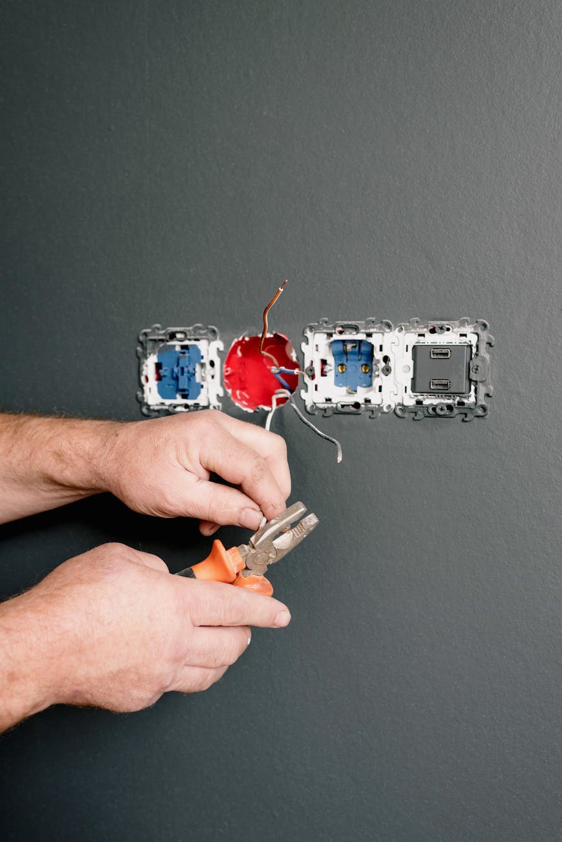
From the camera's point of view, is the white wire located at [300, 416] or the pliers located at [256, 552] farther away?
My answer is the white wire.
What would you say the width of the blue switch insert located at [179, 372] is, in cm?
Looks like 3.5 centimetres.
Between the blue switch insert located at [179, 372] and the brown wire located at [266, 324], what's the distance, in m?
Approximately 0.094 metres.
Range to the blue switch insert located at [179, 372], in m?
It's roughly 0.671 metres from the lens.
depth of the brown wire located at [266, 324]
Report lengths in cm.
62.9 centimetres, roughly.
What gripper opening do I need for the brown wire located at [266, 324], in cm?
roughly 0.3 centimetres
